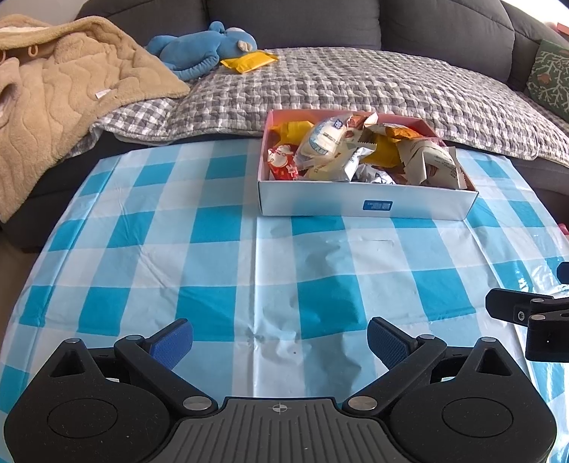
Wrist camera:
Between the box at column 363, row 205 and point column 205, row 87, the lens is nearest to the box at column 363, row 205.
With point column 264, row 240 set to zero depth, point column 110, row 104 sits at 137 millimetres.
The estimated depth of the bench at column 204, row 256 from the camera is 278 millimetres.
Point column 490, row 99 has a depth from the camera of 465 millimetres.
The range from the camera to point column 266, row 106 is 440 millimetres.
Point column 77, row 278 appears at a camera distance of 257 millimetres.
